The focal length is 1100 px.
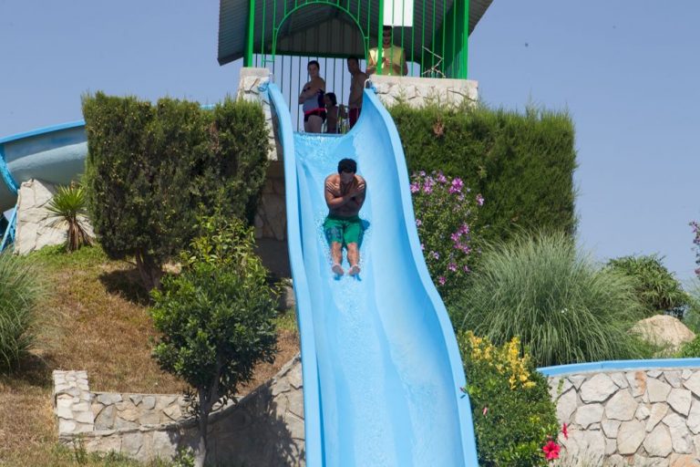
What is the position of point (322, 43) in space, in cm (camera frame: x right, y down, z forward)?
(-61, -414, 2389)

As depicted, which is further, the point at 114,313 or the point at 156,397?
the point at 114,313

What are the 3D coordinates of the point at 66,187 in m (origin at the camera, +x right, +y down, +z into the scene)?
(-5.14, -0.84, 19.89)

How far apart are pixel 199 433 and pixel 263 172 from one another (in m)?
5.34

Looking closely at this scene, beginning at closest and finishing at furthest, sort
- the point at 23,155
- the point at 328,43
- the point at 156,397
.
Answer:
the point at 156,397 → the point at 23,155 → the point at 328,43

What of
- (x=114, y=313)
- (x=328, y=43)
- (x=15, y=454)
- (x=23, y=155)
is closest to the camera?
(x=15, y=454)

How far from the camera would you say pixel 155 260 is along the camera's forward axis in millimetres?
15617

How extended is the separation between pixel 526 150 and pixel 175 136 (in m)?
5.05

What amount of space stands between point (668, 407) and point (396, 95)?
24.3 feet

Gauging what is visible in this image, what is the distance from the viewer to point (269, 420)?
11.8 metres

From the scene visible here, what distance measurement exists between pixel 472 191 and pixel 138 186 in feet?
15.4

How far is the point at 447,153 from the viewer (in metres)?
15.6

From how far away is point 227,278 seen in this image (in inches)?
437

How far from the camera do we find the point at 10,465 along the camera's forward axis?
10281 millimetres

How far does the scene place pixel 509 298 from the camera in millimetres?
11992

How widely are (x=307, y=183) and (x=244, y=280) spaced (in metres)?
2.91

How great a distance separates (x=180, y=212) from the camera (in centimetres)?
1543

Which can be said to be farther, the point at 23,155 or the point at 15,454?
the point at 23,155

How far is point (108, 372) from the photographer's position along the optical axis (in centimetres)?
1353

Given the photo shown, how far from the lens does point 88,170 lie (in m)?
15.7

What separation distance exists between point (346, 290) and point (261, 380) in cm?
263

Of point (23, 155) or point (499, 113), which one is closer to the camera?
point (499, 113)

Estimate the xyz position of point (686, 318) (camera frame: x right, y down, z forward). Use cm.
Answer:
(462, 117, 1502)
